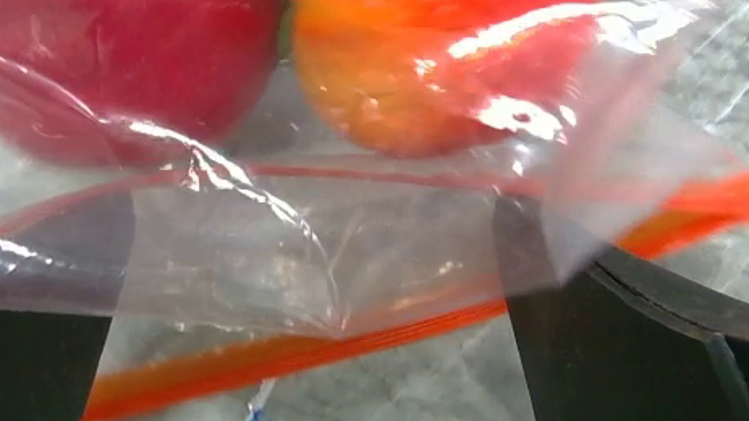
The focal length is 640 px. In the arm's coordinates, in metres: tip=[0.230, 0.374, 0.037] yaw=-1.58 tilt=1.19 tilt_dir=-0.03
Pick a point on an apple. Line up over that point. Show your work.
Apple: pixel (99, 0)
Where the gripper would land: (309, 227)
Error right in the picture ≈ -0.040 m
Error up in the picture ≈ 0.031 m
Picture right, in the arm's axes = (cos(yaw), sin(yaw)) = (cos(-1.58), sin(-1.58)) = (-0.009, -1.000)
Picture up, in the arm's axes = (-sin(yaw), cos(yaw)) = (1.000, -0.009)
Move = error right · picture right + error up · picture up = -0.040 · (-0.009, -1.000) + 0.031 · (1.000, -0.009) = (0.031, 0.040) m
Goal = tip + move = (0.230, 0.374) + (0.031, 0.040) = (0.261, 0.414) m
Length of the move = √(0.031² + 0.040²) = 0.051 m
Lined up to begin with (within 0.02 m)? 0.051 ≥ 0.02, so no
